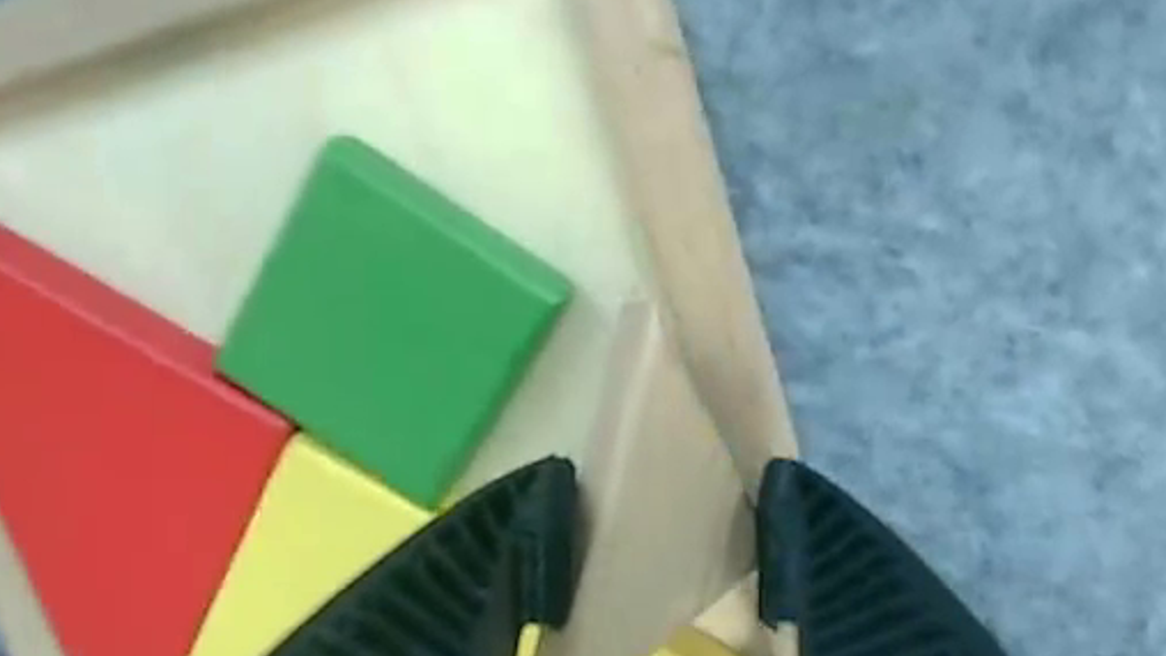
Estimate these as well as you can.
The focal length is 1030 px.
estimated width of the green square at (392, 323) = 34 millimeters
the green square at (392, 323) to the yellow triangle at (325, 519) dist = 30 millimeters
